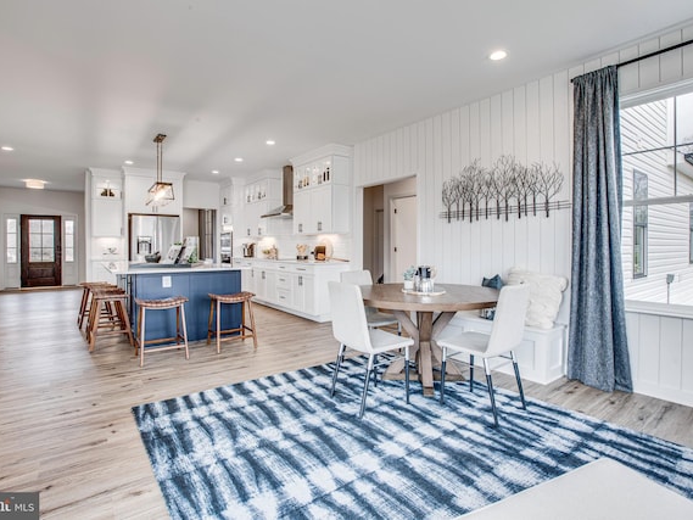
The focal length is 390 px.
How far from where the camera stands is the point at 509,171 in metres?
3.90

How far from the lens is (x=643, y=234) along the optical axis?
320 centimetres

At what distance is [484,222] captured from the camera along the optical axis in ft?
13.6

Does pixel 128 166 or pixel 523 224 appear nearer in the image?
pixel 523 224

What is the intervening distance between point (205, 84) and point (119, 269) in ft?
7.80

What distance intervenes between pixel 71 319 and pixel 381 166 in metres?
5.41

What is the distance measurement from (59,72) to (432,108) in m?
3.70

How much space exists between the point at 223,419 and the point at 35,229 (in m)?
11.3

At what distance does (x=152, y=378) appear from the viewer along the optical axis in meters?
3.41

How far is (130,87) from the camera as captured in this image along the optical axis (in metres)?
3.76

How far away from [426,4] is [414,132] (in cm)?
247

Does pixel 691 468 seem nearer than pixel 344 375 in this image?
Yes

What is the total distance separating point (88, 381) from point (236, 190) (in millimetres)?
5989

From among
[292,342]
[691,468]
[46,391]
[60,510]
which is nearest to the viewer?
[60,510]

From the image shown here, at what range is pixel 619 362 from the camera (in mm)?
3089

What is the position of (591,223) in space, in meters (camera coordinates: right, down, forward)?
(1.99, -0.30, 3.15)

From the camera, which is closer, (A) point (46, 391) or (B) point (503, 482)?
(B) point (503, 482)

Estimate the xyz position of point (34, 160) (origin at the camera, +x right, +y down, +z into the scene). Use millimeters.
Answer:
(-5573, -1786, 6879)

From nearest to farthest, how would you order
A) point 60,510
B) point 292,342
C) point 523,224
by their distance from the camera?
point 60,510, point 523,224, point 292,342

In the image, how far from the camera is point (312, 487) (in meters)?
1.86

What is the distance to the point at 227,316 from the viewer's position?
486 cm

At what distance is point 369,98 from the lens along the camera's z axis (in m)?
4.16

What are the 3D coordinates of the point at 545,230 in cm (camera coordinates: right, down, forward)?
(186, -27, 363)
